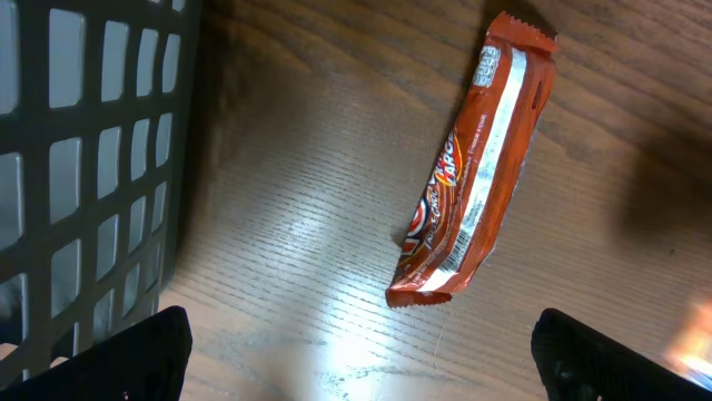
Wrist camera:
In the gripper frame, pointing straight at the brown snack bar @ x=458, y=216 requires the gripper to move down.
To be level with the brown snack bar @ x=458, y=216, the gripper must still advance 4.3 inches.
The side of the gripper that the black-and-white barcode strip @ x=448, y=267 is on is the right.
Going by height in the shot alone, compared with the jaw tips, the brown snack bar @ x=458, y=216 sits higher.
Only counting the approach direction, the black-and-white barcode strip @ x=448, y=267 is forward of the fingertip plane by 3.9 inches.
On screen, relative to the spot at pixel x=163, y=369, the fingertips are higher.
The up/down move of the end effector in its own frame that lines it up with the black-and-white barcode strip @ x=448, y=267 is 2.1 inches down.
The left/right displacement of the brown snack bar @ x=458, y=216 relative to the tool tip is 2.2 inches right.
